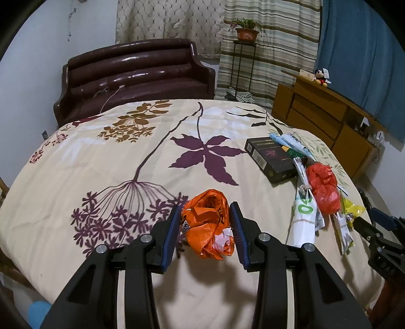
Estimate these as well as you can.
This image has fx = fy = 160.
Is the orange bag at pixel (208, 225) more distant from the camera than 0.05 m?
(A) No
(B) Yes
(B)
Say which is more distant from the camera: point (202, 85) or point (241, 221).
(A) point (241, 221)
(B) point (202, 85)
(B)
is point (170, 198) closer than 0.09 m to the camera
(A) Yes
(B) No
(B)
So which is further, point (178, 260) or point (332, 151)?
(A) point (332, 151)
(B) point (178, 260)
(A)
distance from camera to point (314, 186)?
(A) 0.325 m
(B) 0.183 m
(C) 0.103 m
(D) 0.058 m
(B)
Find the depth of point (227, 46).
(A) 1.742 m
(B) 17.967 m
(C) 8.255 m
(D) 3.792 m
(A)
